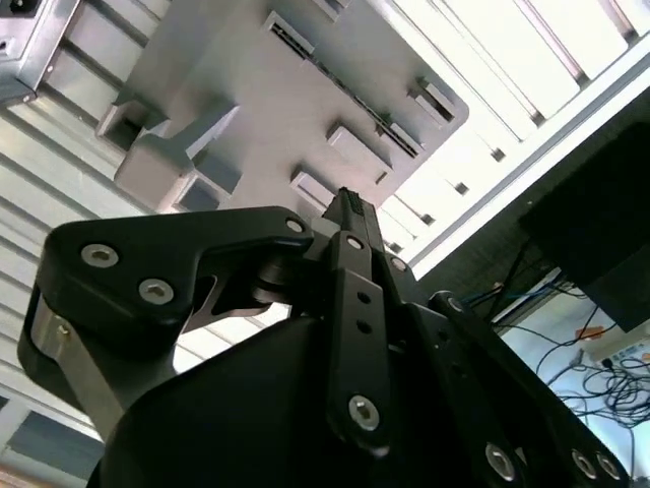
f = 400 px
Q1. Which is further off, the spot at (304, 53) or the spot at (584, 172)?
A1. the spot at (584, 172)

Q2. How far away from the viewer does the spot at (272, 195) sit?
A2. 34.5 cm

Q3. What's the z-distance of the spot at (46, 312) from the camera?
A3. 7.9 cm

